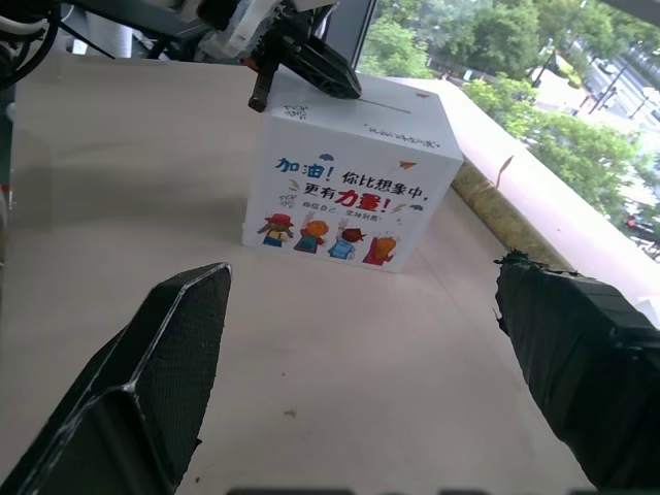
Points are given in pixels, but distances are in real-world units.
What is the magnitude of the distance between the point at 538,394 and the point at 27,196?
43.2 cm

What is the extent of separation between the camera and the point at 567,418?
2.91 inches

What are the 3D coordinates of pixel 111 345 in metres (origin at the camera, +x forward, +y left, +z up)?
(0.065, 0.035, -0.016)

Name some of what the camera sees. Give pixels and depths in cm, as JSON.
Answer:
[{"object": "box", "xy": [351, 174], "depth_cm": 36.2}]

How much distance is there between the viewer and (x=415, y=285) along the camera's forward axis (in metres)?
0.419

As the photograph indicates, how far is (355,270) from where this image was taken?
0.413m

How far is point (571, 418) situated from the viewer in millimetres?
73

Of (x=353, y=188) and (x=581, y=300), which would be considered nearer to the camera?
(x=581, y=300)

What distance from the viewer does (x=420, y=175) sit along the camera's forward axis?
36.0cm

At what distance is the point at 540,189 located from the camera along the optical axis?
0.608 metres

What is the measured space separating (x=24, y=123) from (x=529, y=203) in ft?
2.063

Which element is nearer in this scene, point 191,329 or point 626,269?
point 191,329

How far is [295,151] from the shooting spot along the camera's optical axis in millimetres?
347

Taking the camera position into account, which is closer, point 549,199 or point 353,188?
point 353,188

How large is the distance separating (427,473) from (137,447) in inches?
10.71

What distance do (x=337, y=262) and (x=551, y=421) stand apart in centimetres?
33.9

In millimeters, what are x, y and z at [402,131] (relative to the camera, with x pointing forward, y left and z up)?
(356, -66, 100)

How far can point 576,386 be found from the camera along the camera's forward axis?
7.2 centimetres
